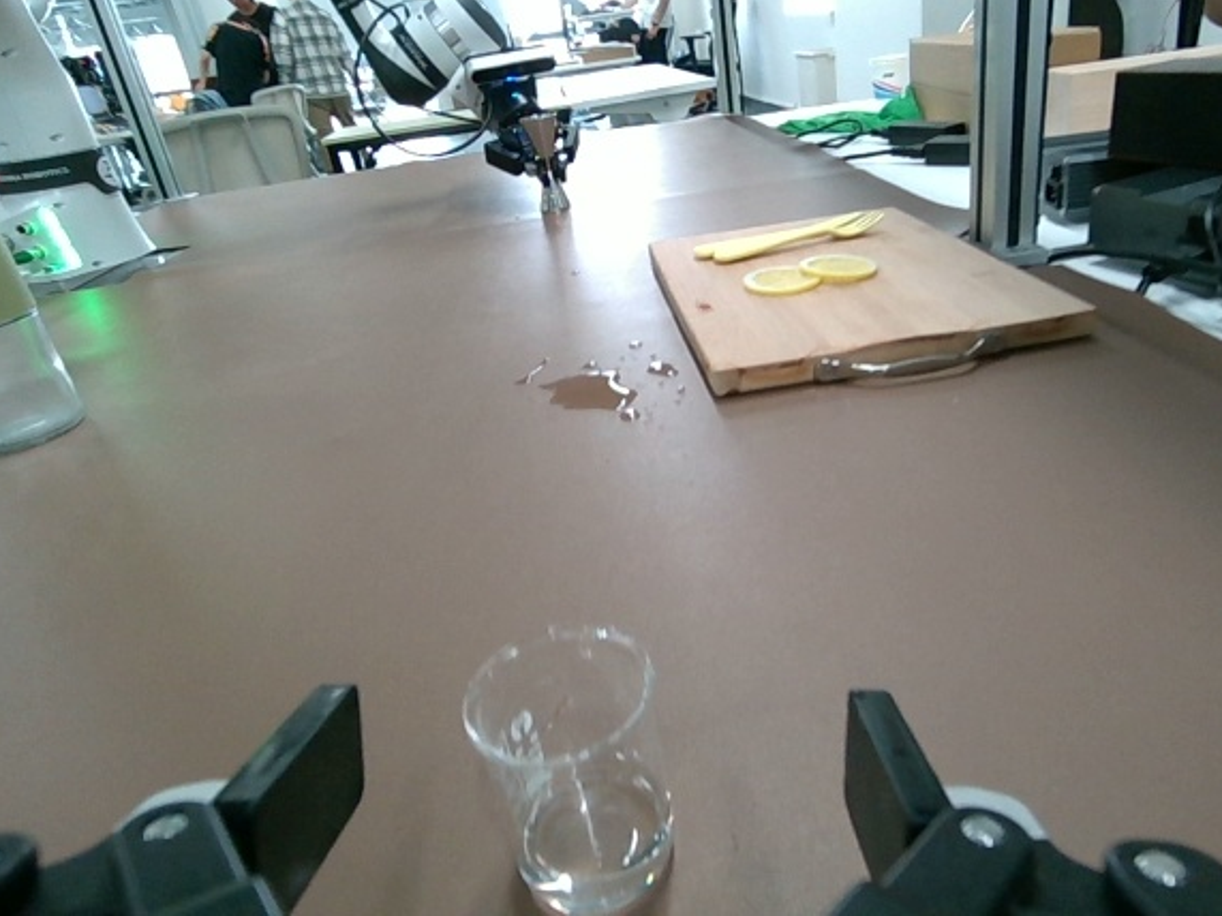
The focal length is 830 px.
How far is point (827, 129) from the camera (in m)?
1.420
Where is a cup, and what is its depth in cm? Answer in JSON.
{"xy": [559, 722], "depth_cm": 26.8}
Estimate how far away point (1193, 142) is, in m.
0.635
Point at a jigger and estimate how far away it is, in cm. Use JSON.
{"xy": [540, 125], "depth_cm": 101.8}
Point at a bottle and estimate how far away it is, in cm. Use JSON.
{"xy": [26, 392], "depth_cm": 55.8}
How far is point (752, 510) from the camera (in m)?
0.379
